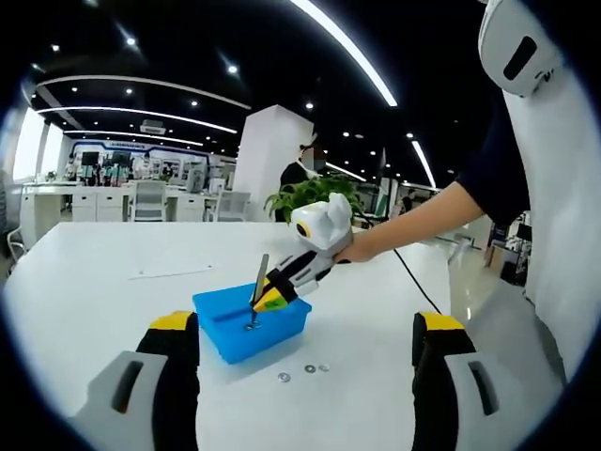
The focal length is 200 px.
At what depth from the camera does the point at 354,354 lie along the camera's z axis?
0.265m

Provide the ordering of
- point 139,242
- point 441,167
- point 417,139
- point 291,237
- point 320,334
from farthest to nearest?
point 441,167 > point 417,139 > point 291,237 > point 139,242 > point 320,334

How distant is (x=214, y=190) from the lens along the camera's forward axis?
333.4cm

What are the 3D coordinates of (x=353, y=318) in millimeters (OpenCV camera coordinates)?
(102, 195, 376)

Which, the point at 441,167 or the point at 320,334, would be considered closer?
the point at 320,334

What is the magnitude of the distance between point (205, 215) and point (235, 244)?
2264 millimetres

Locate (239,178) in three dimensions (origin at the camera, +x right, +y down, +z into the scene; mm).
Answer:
(-1282, -949, 3700)

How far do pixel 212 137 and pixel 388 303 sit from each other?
6.265 metres

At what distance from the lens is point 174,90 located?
2632 mm

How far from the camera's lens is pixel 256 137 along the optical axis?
3.437m

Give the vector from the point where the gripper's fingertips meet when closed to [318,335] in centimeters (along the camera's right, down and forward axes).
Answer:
(2.1, 13.3, 19.2)

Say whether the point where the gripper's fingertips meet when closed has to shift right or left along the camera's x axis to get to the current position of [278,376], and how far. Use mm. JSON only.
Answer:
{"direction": "left", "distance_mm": 38}

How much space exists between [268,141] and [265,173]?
1.906 ft

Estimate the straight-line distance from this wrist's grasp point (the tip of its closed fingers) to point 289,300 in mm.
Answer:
157

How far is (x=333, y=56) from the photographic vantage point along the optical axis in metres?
2.013

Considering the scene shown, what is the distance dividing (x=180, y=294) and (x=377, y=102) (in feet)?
12.649

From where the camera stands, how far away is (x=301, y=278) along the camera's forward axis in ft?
0.886

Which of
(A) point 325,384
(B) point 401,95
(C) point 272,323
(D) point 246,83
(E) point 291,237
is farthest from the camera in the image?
(D) point 246,83

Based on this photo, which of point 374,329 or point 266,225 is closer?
point 374,329

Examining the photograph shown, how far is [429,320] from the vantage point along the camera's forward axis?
0.084 meters

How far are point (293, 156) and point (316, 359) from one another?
3761 millimetres

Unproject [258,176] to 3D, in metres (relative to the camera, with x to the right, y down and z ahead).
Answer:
(-0.804, -0.871, 3.326)

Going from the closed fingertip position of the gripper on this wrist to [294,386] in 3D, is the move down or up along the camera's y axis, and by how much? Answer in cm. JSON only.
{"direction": "down", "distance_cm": 14.5}

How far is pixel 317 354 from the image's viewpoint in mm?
260

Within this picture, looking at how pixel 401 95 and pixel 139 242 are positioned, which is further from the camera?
pixel 401 95

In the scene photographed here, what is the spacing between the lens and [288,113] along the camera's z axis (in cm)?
336.9

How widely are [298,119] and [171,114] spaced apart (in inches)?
123.73
